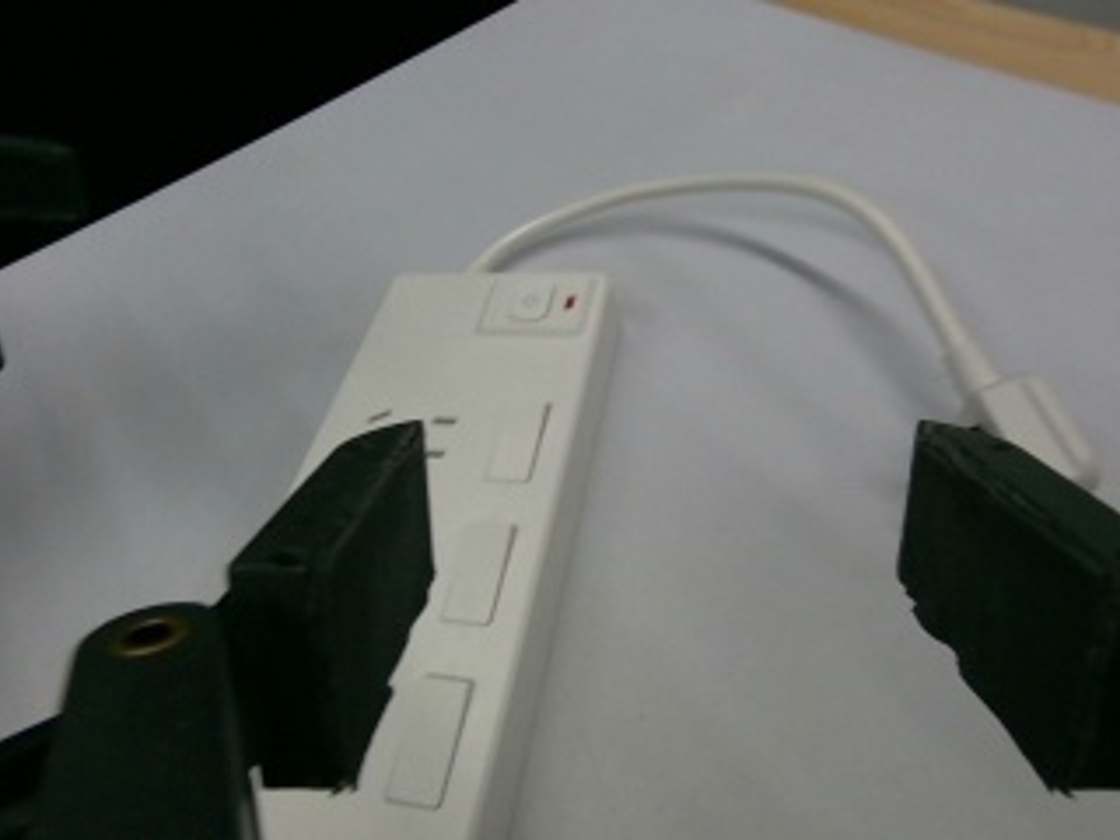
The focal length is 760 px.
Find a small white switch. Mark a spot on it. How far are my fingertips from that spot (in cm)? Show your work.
Where the fingertips would meet: pixel (661, 463), depth ~ 11.2 cm
Small white switch: pixel (481, 554), depth ~ 20.8 cm
Forward = object depth - fingertip depth = 20.8 - 11.2 = 9.6 cm
Right of the fingertips ~ -4.1 cm
Down from the fingertips ~ 3.0 cm
Total distance = sqrt(forward**2 + right**2 + down**2) = sqrt(9.6**2 + (-4.1)**2 + 3.0**2) = 10.9 cm
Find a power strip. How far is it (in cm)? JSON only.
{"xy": [484, 351], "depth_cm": 25.7}
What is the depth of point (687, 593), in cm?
21.7
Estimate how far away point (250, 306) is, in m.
0.33
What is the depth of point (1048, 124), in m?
0.32
